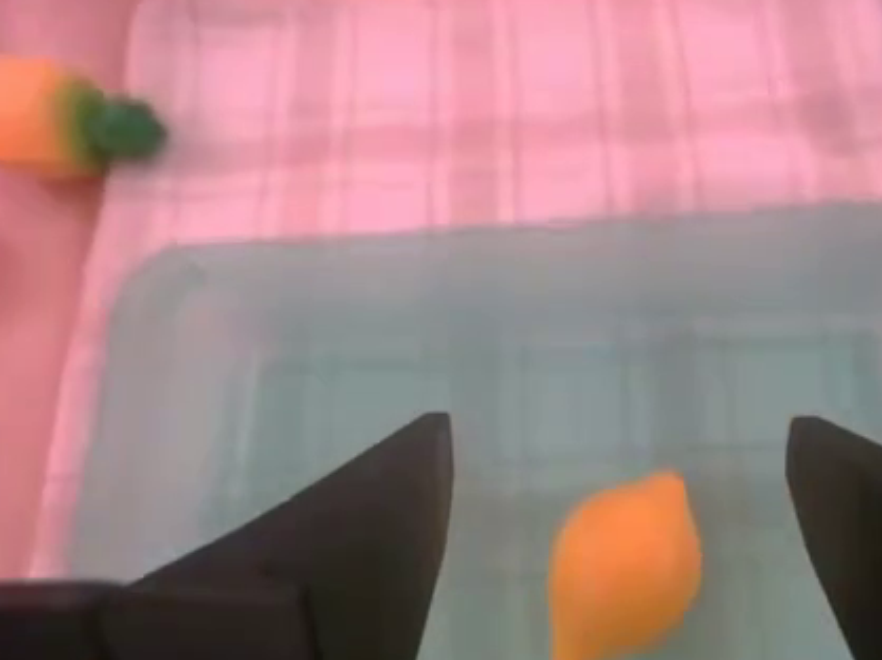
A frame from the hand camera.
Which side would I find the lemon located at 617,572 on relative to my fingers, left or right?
It's right for the lemon located at 617,572.
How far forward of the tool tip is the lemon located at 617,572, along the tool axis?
Still 6.6 centimetres.
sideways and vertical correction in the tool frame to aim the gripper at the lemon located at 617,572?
Move 1.0 centimetres to the right and 7.6 centimetres down.
